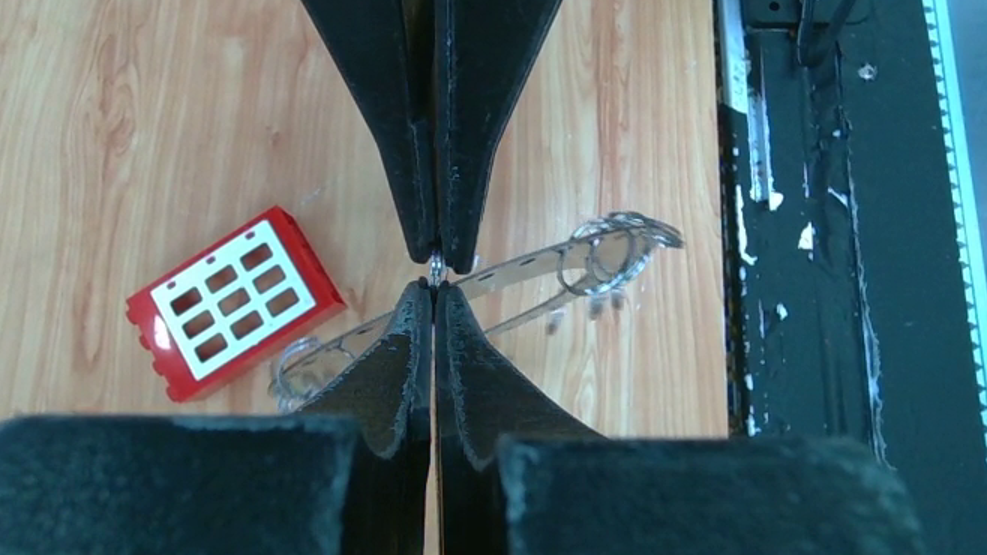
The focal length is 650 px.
Operator: How long is the red block in actual size?
A. 46 cm
B. 21 cm
C. 10 cm
Robot: C
Operator: how wide would u say the red block is
A. 6 cm
B. 21 cm
C. 12 cm
Robot: A
Operator: depth of the red block
A. 17 cm
B. 34 cm
C. 24 cm
D. 12 cm
Robot: B
